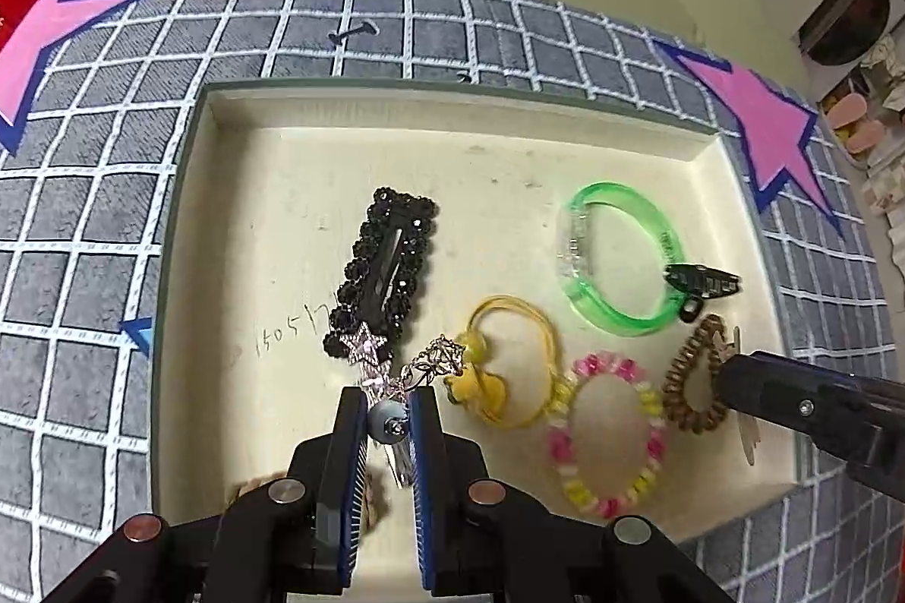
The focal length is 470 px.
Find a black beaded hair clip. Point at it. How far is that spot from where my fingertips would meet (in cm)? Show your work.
Where the fingertips would meet: at (389, 403), depth: about 13.1 cm
Black beaded hair clip: at (377, 291), depth: about 18.8 cm
Forward = object depth - fingertip depth = 18.8 - 13.1 = 5.7 cm
Right of the fingertips: about -0.5 cm
Down from the fingertips: about -3.1 cm
Straight-line distance = sqrt(forward^2 + right^2 + down^2) = sqrt(5.7^2 + (-0.5)^2 + (-3.1)^2) = 6.5 cm
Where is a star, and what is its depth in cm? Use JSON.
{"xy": [774, 126], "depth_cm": 29.9}
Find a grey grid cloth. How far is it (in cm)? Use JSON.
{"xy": [14, 390], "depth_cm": 16.3}
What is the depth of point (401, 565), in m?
0.16
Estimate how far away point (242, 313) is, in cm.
18.7
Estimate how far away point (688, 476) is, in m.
0.18
